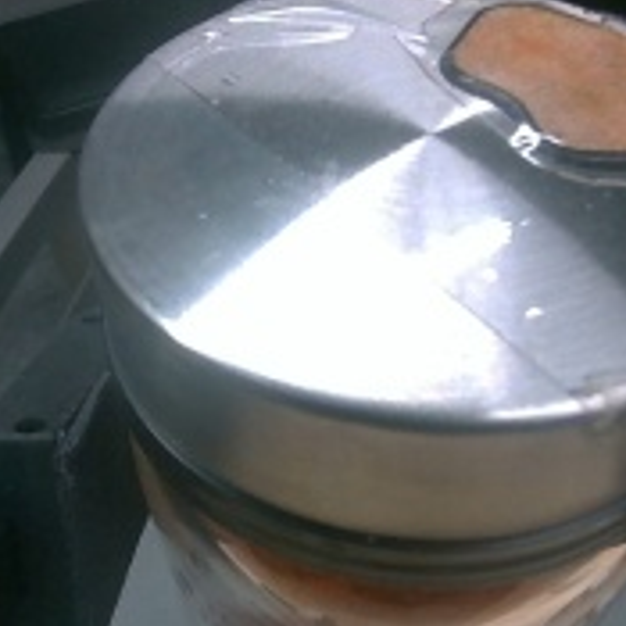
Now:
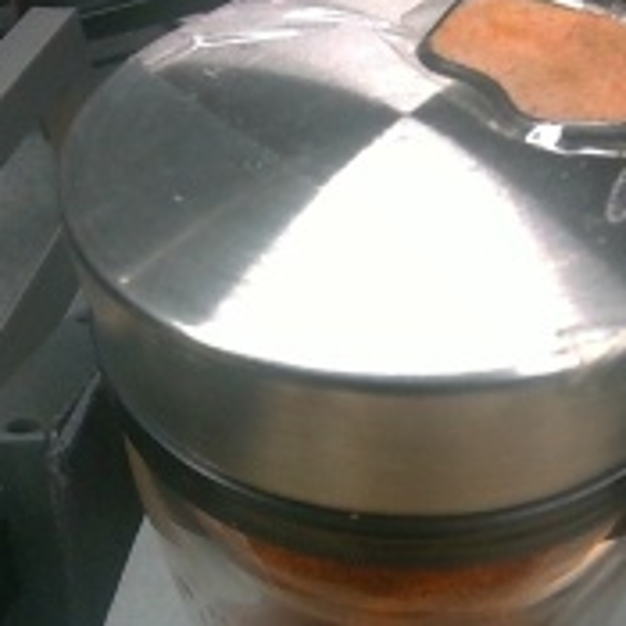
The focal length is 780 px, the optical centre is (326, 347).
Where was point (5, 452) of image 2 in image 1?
on the gripper
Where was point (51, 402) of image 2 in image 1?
on the gripper
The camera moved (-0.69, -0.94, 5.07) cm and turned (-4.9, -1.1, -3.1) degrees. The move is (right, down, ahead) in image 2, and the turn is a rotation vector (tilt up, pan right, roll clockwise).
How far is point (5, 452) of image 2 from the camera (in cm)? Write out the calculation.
Match in image 1: it moves with the camera, so can't triangulate
Depth ≈ 7.2 cm
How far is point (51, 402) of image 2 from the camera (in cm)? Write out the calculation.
Match in image 1: it moves with the camera, so can't triangulate
Depth ≈ 7.9 cm
